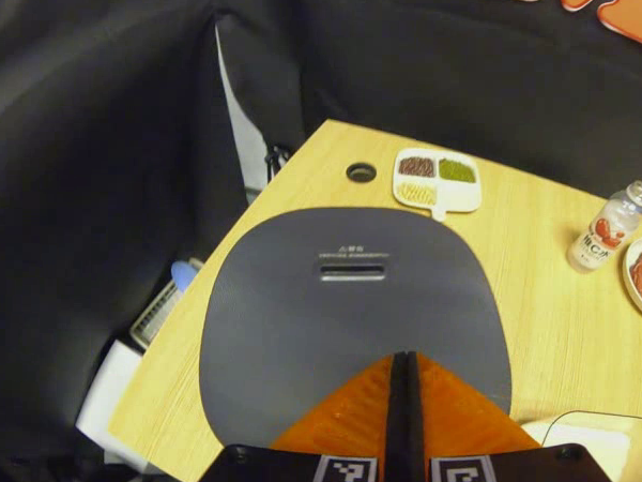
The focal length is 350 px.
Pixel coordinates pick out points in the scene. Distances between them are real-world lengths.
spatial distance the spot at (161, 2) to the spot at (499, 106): 79.4 cm
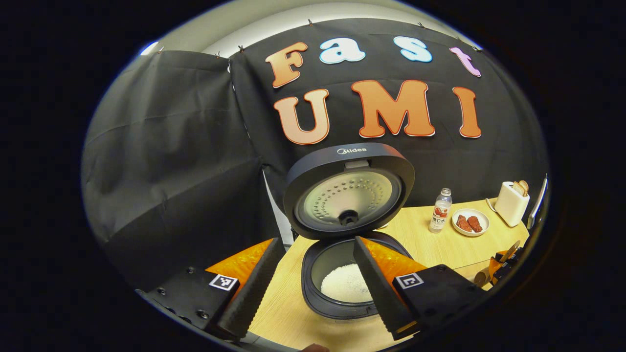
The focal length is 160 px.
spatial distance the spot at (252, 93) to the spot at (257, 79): 11.6 cm
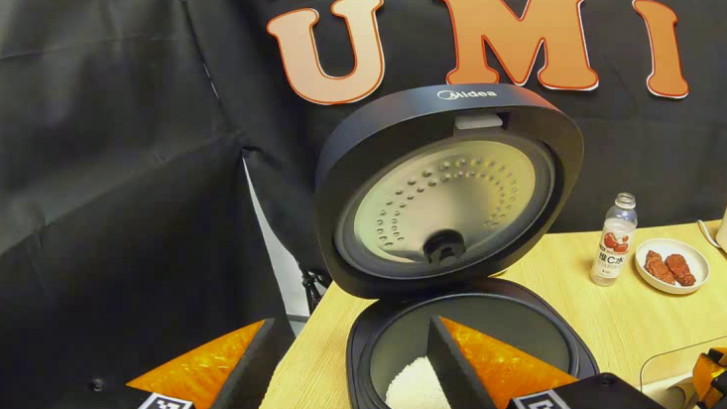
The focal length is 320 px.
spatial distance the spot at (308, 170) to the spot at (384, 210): 76.4 cm
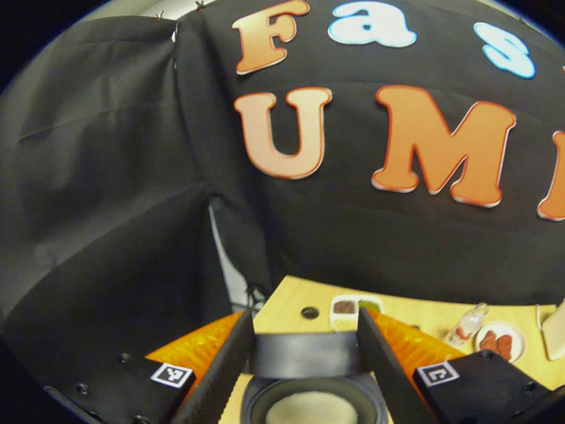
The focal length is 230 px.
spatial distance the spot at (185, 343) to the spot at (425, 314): 70.5 cm
